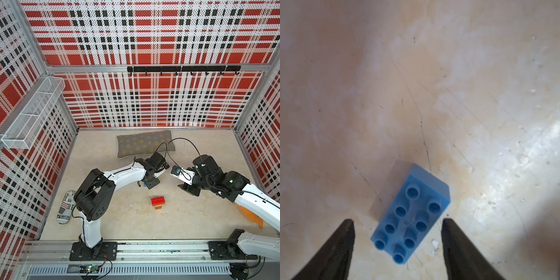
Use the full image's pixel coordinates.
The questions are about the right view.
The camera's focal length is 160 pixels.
The forward distance from the fingertips along the tool axis to the blue brick at column 410, row 213 is 1.4 centimetres.
